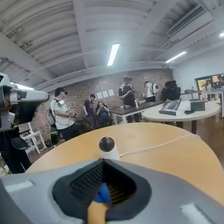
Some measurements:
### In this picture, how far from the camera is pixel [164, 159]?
0.25 metres.

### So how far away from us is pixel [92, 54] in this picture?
2.47 metres.

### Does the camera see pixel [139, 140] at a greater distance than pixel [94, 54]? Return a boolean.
False

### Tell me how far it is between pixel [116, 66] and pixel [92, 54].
1.45 metres.

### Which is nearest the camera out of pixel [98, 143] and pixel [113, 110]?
Pixel [98, 143].

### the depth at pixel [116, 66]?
3.62 metres.

